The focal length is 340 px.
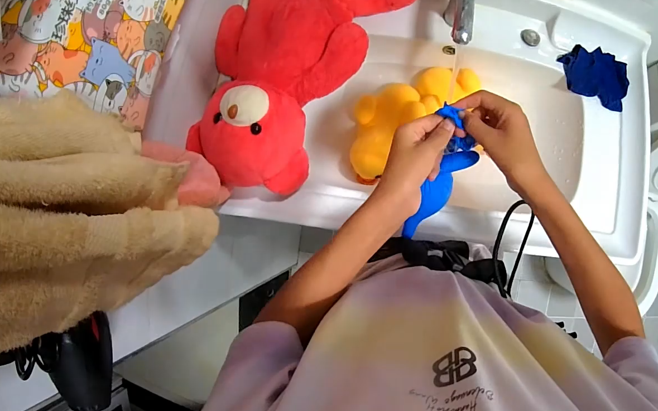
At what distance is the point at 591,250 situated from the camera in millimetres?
254

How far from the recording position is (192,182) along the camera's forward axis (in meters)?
0.427

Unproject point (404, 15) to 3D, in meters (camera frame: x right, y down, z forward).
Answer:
(0.125, -0.353, 0.555)

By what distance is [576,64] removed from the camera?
0.463 metres

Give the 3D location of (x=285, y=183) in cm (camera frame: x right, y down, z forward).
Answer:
(-6.8, -3.3, 53.0)

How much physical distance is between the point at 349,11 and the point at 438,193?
0.317 m

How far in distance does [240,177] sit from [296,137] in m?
0.105

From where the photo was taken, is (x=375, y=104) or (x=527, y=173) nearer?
(x=527, y=173)

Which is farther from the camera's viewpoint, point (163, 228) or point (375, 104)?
point (375, 104)

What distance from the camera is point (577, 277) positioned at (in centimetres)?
26.5

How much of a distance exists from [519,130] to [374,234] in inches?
6.79

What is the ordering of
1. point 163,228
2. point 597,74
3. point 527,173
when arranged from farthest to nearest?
point 597,74
point 527,173
point 163,228

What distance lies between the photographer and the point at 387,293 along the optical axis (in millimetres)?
316

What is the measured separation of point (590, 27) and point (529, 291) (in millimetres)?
969

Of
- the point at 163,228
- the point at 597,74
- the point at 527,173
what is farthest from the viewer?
the point at 597,74

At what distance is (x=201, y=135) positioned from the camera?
0.506 metres

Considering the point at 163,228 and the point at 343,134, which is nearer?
the point at 163,228

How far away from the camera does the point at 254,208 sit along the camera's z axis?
561 mm

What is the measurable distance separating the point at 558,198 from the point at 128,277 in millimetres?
361

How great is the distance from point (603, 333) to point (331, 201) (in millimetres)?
423

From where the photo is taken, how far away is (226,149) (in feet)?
1.588

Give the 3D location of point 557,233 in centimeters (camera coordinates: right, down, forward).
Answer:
(21.5, 2.7, 27.4)

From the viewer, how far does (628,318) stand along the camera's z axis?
0.224 meters
